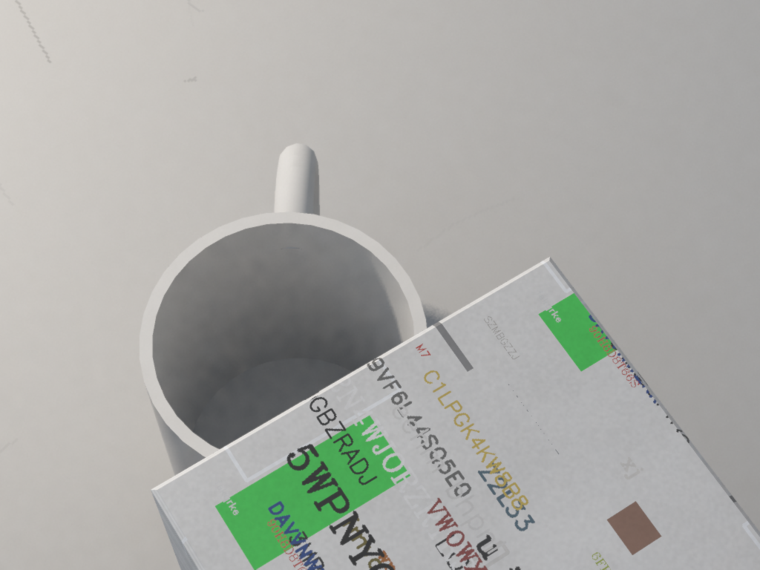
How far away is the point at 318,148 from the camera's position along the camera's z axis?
488 mm

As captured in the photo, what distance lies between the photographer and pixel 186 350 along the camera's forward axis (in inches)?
15.98

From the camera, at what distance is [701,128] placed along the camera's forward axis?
1.616 feet

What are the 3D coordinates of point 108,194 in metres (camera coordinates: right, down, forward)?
(-0.082, -0.027, 0.480)

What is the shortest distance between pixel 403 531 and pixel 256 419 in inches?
8.60

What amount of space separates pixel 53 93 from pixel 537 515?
1.007 ft

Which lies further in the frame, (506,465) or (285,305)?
(285,305)

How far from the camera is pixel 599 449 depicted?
23.5 cm

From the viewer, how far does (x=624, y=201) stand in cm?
48.1

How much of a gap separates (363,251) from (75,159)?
0.143 metres

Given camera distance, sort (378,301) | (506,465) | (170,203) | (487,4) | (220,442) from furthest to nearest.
(487,4) > (170,203) > (220,442) > (378,301) > (506,465)

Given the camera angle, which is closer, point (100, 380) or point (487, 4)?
point (100, 380)

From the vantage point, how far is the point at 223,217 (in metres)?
0.477

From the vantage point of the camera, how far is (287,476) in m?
0.233

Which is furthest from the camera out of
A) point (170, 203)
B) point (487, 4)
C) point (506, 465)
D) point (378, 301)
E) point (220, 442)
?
point (487, 4)

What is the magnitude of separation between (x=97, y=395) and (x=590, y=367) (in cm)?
24.0

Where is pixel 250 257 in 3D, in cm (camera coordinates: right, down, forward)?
(-3.2, -0.7, 39.1)

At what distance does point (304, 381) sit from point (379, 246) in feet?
0.281

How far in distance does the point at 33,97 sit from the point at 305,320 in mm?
129

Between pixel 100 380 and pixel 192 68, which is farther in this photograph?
pixel 192 68

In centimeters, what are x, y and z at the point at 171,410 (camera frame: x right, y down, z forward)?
(-4.7, 2.8, 35.7)

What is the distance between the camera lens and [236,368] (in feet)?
1.462

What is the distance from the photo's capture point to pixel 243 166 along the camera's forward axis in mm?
485
